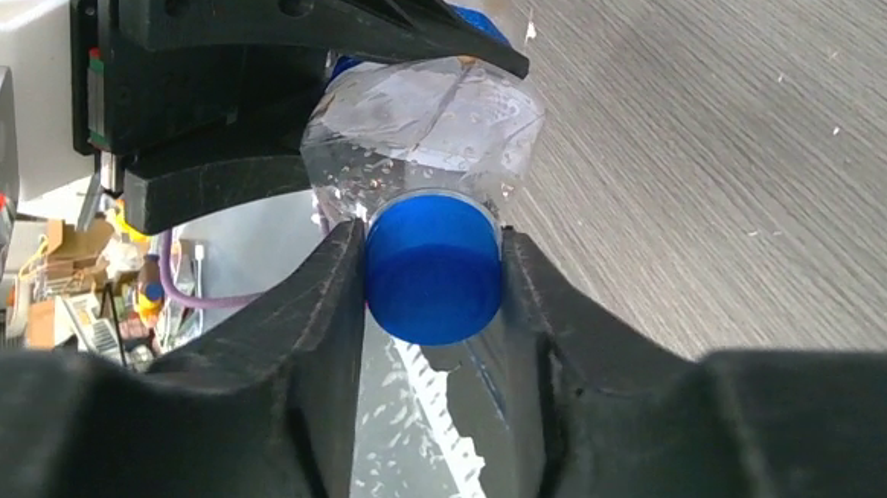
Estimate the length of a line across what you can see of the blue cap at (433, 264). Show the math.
Physical size ≈ 3.2 cm
Endpoints: (433, 194), (433, 344)
Size in pixels = 344 − 194 = 150 px
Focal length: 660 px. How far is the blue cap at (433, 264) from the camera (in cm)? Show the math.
Distance = focal length × physical size / size in pixels = 660 × 3.2 / 150 = 14.1 cm
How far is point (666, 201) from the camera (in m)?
0.331
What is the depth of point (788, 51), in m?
0.291
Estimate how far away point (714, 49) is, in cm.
32.0
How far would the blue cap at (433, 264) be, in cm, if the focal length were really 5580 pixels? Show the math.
Distance = focal length × physical size / size in pixels = 5580 × 3.2 / 150 = 119.0 cm
